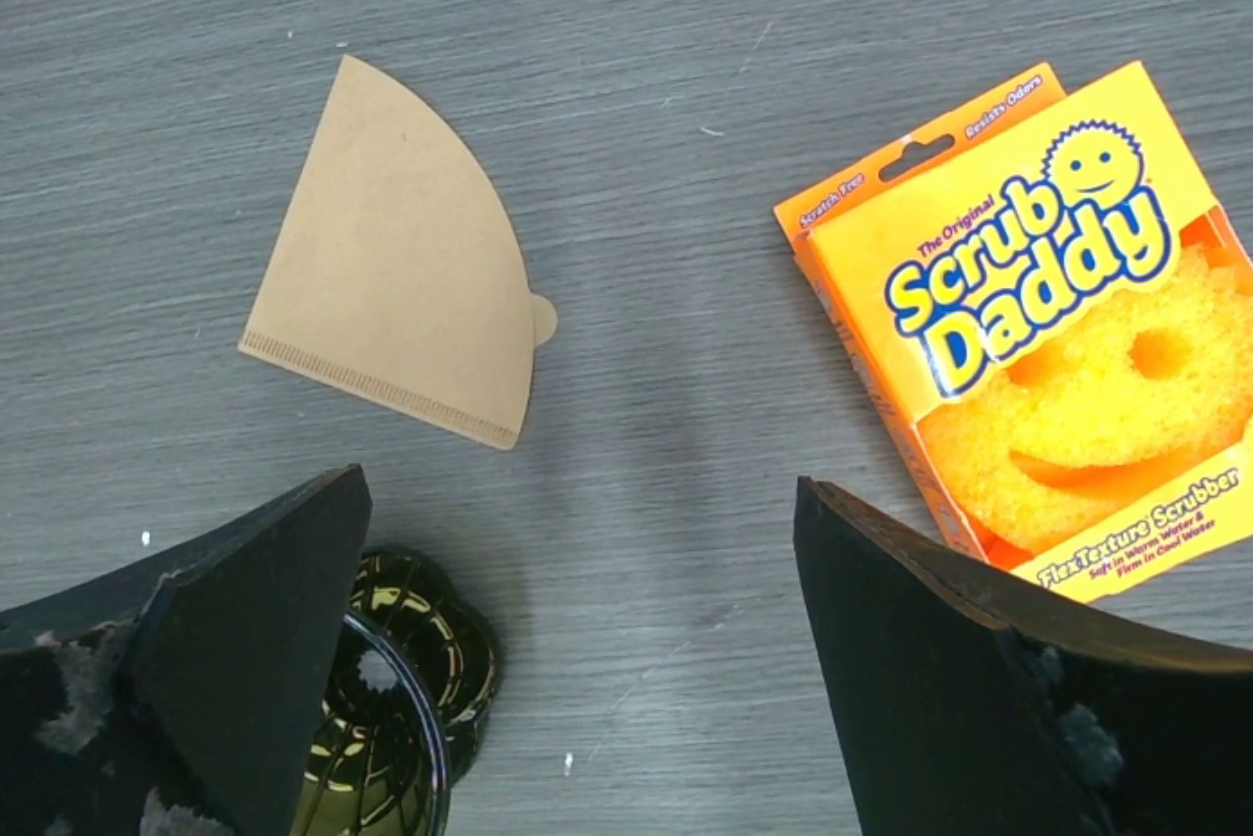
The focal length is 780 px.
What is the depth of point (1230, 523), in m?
0.21
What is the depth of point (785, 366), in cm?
27.3
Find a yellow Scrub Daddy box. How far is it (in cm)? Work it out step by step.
Pixel: (1111, 413)
Edge pixels: (950, 114), (1188, 557)
Span in the image = sqrt((1188 - 950)^2 + (557 - 114)^2) = 503 px
Actual span: about 15.6 cm
Depth = focal length * actual span / span in the image = 780 * 15.6 / 503 = 24.2 cm
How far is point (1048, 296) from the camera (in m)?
0.22
